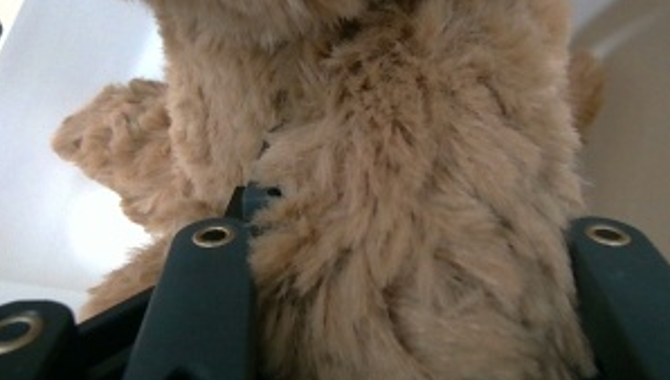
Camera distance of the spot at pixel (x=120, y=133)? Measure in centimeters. Approx. 20.2 cm
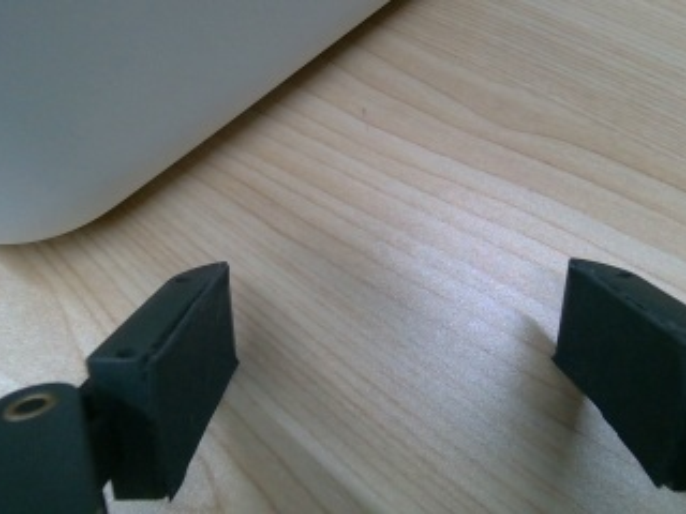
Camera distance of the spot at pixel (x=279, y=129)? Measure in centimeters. Approx. 14.0 cm
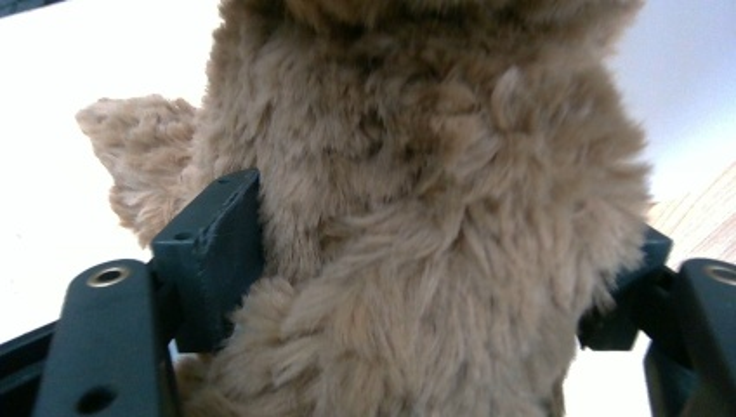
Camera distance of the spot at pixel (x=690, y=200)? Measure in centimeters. Approx. 22.1 cm
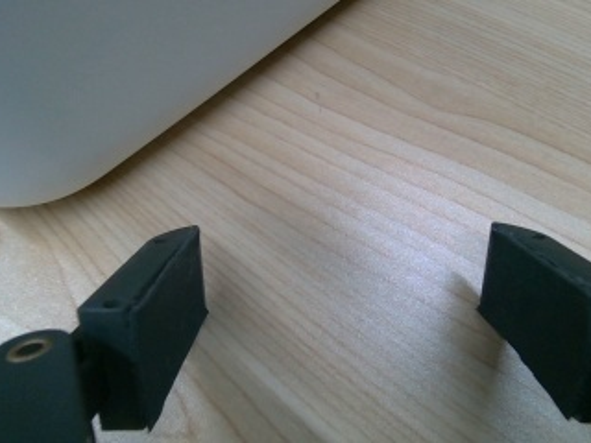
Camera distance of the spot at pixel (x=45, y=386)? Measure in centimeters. Approx. 5.1 cm
